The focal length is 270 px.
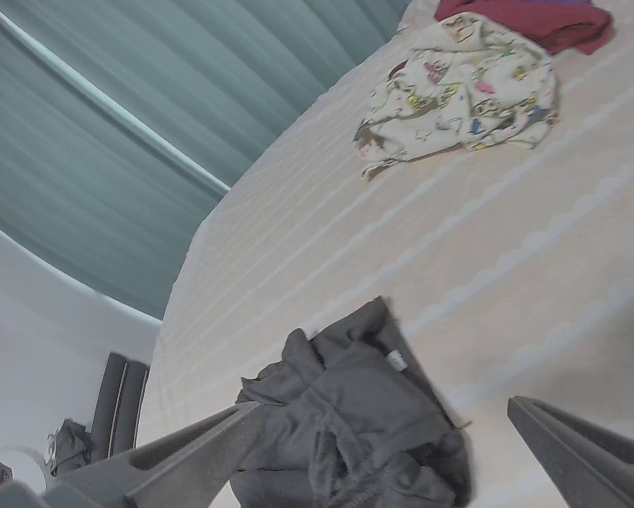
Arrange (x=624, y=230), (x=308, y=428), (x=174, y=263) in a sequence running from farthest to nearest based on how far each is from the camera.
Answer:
(x=174, y=263)
(x=308, y=428)
(x=624, y=230)

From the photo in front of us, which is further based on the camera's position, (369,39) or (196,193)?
(196,193)

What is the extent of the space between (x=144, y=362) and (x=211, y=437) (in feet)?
8.817

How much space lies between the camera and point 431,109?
352mm

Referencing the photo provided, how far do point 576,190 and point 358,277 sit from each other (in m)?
0.251

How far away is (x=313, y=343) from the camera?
29.7 cm

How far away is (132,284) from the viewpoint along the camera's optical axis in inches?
82.69

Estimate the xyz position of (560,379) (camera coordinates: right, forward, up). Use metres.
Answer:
(0.155, 0.116, -0.082)

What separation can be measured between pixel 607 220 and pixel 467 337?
0.153 metres

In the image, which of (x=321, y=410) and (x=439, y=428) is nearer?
(x=439, y=428)

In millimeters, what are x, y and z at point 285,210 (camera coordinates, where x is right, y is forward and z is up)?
(-73, 628, 101)

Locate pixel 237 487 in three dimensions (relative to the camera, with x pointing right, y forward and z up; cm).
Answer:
(-10.9, 25.1, -26.6)

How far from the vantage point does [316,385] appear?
23.8cm

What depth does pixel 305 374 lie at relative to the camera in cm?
27.2

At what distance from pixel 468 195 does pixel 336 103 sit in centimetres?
76.5

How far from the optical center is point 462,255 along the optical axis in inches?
8.93

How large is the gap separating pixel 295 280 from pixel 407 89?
13.43 inches

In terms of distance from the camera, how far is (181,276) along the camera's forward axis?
50.20 inches

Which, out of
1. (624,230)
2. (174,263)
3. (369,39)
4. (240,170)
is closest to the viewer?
(624,230)

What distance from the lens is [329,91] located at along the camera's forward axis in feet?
3.530

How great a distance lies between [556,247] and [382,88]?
354 millimetres

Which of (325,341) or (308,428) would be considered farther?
(325,341)

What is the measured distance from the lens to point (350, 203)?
42.3cm
